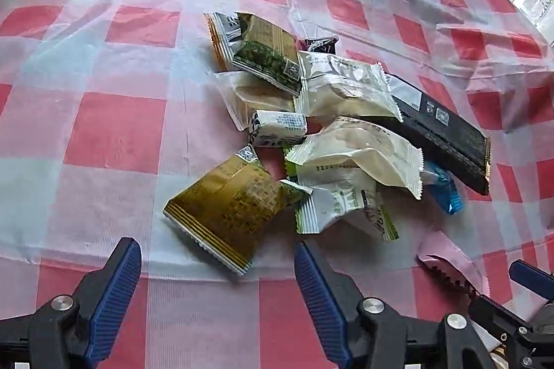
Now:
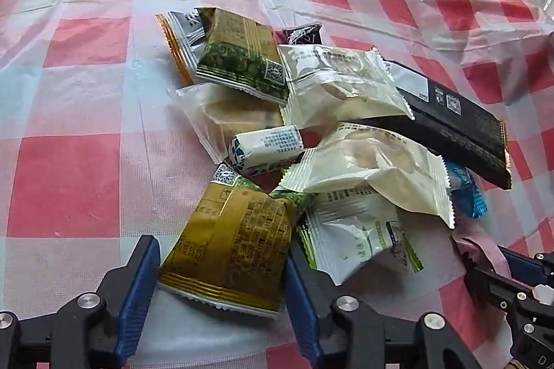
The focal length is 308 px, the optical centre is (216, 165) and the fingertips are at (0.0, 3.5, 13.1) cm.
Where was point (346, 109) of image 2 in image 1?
[346, 106]
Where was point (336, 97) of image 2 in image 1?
[339, 95]
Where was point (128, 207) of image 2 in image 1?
[166, 153]
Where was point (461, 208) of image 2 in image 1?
[438, 202]
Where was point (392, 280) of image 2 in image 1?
[367, 244]
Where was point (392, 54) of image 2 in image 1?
[398, 71]
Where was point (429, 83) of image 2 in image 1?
[422, 96]
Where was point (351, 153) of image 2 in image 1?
[343, 138]
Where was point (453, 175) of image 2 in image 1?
[432, 171]
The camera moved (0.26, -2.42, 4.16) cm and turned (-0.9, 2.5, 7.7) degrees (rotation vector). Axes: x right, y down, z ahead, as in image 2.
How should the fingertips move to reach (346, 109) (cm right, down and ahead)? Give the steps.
In image 1: (346, 106)
Lens distortion: large, but it mostly cancels out here
Corrected for the turn = (346, 106) rotated by (0.9, -2.5, -7.7) degrees = (322, 86)
Disparity in x = 322 − 346 = -24 px
Pixels from centre = 322 − 216 = 106 px
Depth = (focal length × move right − pixels from centre × move ahead) / disparity = (308 × 0.26 − 106 × 4.16) / (-24) = (80.08 − 440.96) / (-24) = -360.88 / (-24) = 15.0 cm
Right of the camera ≈ 6.9 cm
Down from the camera ≈ -2.9 cm
Offset = (right, down, depth) − fingertips = (6.9, -2.9, 15.0) − (0.0, 3.5, 13.1) = (6.9, -6.4, 1.9) cm
Between the fingers? no
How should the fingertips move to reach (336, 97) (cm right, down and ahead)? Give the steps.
In image 1: (339, 95)
Lens distortion: too large to triangulate
Depth by eye ≈ 15.4 cm
Right of the camera ≈ 6.5 cm
Down from the camera ≈ -3.6 cm
Offset = (right, down, depth) − fingertips = (6.5, -3.6, 15.4) − (0.0, 3.5, 13.1) = (6.5, -7.1, 2.3) cm
Between the fingers? no
